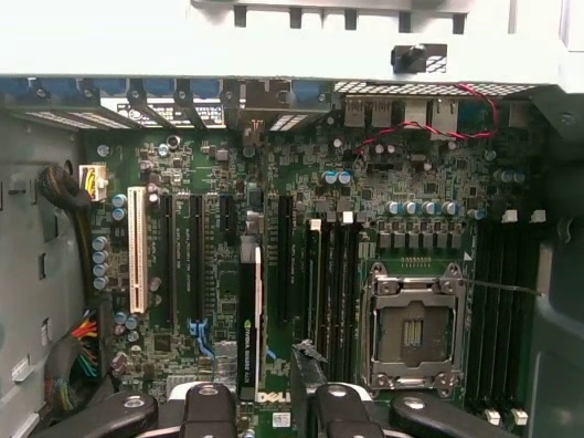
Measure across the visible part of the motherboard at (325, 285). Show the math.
Real span ≈ 29.1 cm
Opposite edges: (115, 313), (516, 261)
Span in the image = √((516 - 115)² + (313 - 261)²) = 404 px
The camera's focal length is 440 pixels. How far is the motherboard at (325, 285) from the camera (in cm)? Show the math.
Distance from the camera = focal length × real span / span in the image = 440 × 29.1 / 404 = 31.7 cm
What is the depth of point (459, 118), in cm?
29.4
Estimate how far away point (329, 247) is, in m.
0.306
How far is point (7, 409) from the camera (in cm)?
20.7
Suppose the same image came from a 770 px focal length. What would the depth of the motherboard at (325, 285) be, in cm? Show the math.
Distance from the camera = focal length × real span / span in the image = 770 × 29.1 / 404 = 55.5 cm
